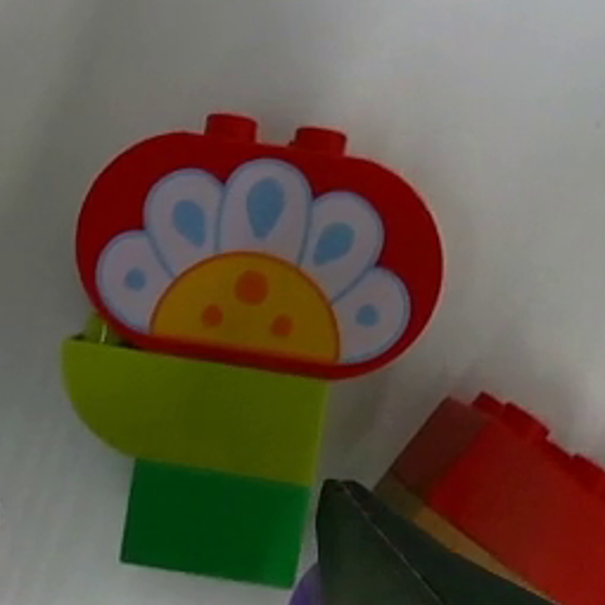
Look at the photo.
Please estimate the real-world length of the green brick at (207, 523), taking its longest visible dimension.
The longest side of the green brick at (207, 523) is approximately 1.2 inches.
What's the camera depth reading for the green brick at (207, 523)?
By my estimate, the green brick at (207, 523) is 6.5 inches from the camera.
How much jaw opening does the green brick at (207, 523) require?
The true width of the green brick at (207, 523) is 0.7 inches.
